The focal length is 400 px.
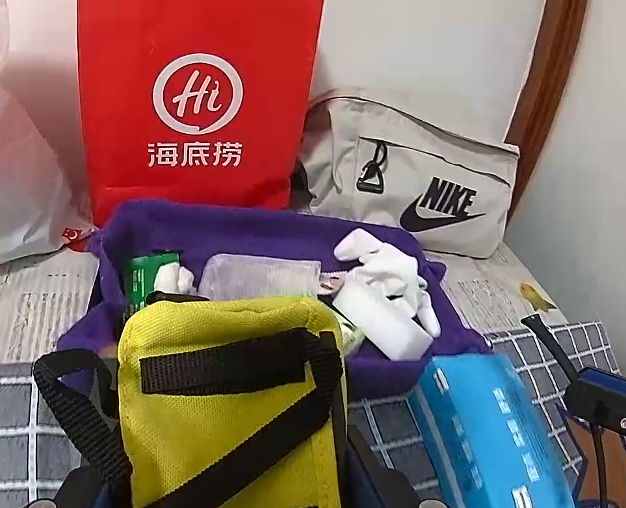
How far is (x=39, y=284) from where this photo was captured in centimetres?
31.4

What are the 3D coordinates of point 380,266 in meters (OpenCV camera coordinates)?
(0.063, 0.010, 0.368)

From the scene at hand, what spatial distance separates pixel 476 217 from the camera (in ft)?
1.726

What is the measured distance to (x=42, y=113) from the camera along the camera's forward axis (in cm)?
38.9

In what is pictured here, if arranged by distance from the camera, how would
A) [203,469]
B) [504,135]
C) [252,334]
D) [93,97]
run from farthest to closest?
[504,135] → [93,97] → [252,334] → [203,469]

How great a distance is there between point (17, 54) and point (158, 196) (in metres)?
0.261

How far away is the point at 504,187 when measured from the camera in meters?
0.550

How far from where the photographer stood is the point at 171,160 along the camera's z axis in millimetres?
388

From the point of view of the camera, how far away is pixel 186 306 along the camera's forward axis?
113mm

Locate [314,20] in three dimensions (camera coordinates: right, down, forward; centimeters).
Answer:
(1.3, -23.4, 35.1)

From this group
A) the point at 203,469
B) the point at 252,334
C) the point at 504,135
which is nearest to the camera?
the point at 203,469

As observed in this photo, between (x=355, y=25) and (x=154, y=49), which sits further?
(x=355, y=25)

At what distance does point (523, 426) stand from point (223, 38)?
16.12 inches

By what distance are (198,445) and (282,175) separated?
375 millimetres

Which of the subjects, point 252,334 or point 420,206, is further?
point 420,206

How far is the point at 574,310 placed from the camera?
635 mm

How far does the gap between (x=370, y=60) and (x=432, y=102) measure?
141 mm

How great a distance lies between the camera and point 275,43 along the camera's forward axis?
0.350m

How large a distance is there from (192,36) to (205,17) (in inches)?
0.90

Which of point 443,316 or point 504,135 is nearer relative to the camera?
point 443,316

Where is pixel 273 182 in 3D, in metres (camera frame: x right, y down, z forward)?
(-0.042, -0.081, 0.445)

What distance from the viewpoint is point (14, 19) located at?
1.013 feet

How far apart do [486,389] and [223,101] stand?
0.343 meters
